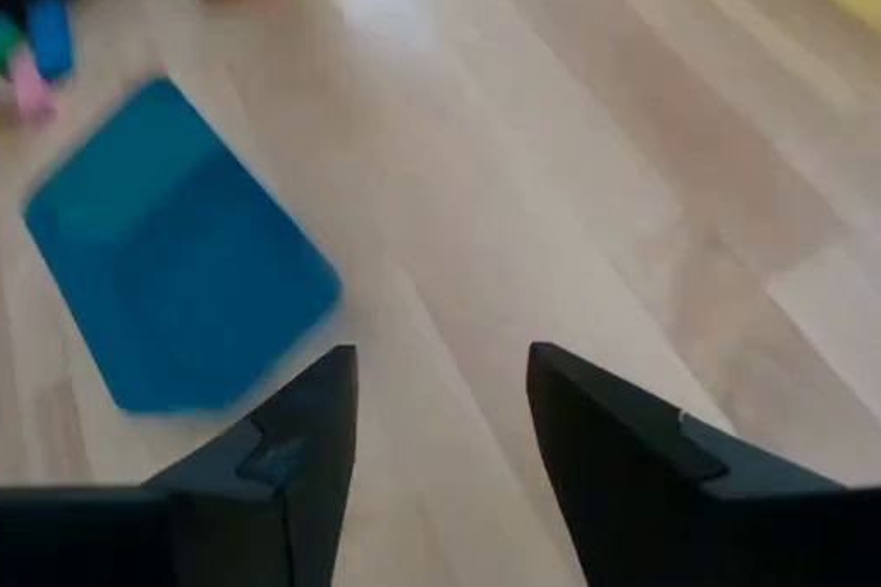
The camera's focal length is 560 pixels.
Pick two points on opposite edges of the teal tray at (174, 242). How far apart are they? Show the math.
True size ≈ 14.0 cm
Edge pixels: (83, 335), (259, 181)
Size in the image = √((259 − 83)² + (335 − 181)²) = 234 px
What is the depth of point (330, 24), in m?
0.388
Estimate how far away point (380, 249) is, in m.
0.319
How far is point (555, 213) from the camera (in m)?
0.291
